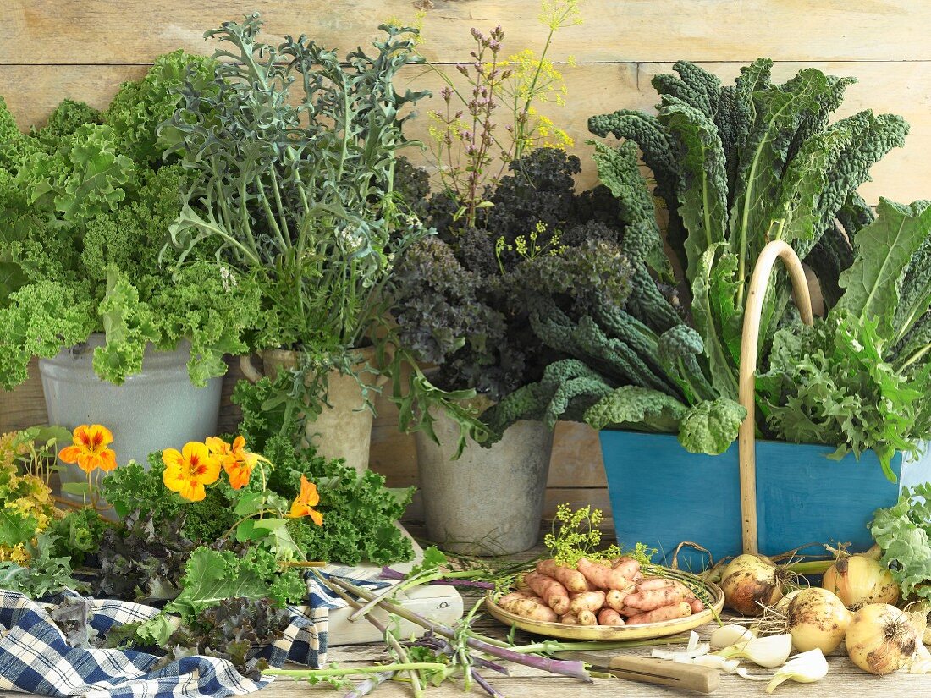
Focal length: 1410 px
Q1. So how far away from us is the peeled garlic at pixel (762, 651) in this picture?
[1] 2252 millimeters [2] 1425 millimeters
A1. [2]

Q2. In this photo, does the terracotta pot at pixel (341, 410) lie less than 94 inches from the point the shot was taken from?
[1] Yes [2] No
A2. [1]

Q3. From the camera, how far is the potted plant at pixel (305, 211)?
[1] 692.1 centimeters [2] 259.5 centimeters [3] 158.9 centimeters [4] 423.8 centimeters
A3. [3]

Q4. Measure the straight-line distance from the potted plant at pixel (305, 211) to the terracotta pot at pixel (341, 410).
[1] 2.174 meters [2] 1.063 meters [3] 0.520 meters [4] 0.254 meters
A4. [4]

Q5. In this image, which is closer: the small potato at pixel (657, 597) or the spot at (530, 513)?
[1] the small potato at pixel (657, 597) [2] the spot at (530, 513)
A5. [1]

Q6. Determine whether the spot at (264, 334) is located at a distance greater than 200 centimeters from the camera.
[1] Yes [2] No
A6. [2]

